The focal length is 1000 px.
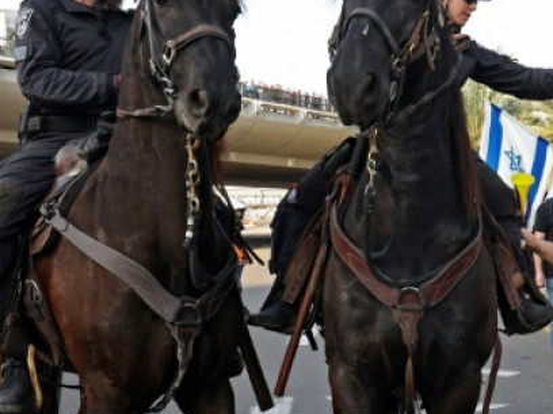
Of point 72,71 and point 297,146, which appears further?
point 297,146

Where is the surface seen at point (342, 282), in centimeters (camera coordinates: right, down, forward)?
(27, 31, 404)

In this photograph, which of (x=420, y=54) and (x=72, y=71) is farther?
(x=72, y=71)

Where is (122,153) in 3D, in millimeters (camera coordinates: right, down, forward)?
(-615, -215, 4122)

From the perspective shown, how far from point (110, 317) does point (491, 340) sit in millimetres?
1579

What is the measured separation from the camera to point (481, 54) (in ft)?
15.1

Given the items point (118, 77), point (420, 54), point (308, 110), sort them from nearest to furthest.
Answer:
point (420, 54) < point (118, 77) < point (308, 110)

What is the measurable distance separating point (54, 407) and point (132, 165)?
6.35 ft

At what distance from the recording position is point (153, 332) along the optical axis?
4.02m

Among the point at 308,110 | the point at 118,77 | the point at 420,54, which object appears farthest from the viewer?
the point at 308,110

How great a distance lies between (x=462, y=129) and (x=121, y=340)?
1636 mm

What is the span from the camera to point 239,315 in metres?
4.40

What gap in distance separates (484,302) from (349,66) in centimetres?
126

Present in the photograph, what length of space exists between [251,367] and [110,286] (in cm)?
93

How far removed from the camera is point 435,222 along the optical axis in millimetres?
3981

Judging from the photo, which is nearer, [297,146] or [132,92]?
[132,92]

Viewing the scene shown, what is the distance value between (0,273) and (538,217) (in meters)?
7.70

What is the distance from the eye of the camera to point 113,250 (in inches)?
160

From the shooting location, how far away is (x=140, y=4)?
3.96m

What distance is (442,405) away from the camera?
409cm

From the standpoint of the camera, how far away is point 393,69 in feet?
11.7

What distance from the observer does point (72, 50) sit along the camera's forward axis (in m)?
4.91

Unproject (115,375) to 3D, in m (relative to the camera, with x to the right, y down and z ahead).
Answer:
(-0.64, 0.68, 4.06)
